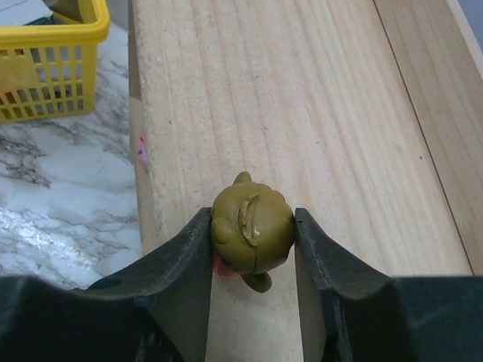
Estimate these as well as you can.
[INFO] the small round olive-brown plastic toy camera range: 131mm.
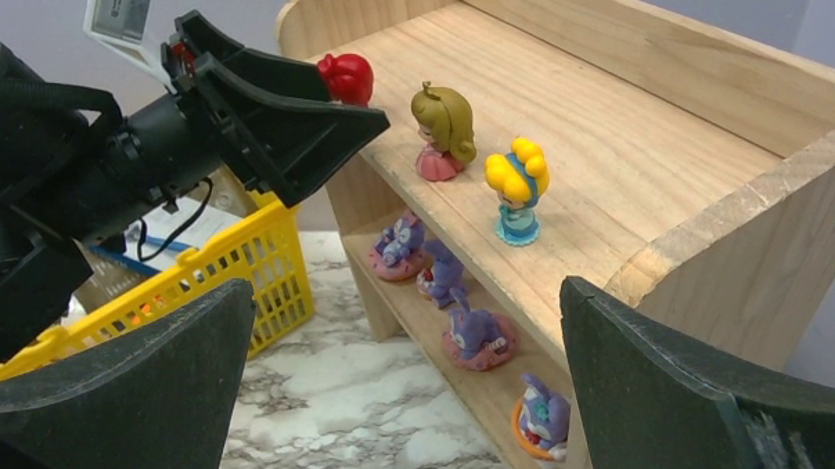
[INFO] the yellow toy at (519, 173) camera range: 261mm.
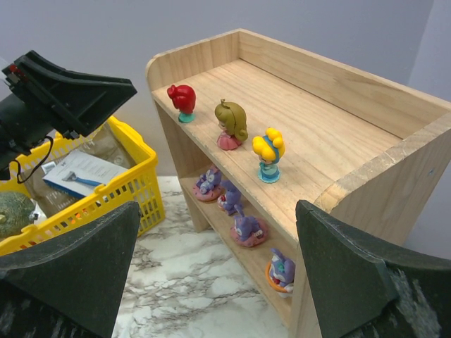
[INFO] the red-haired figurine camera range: 362mm.
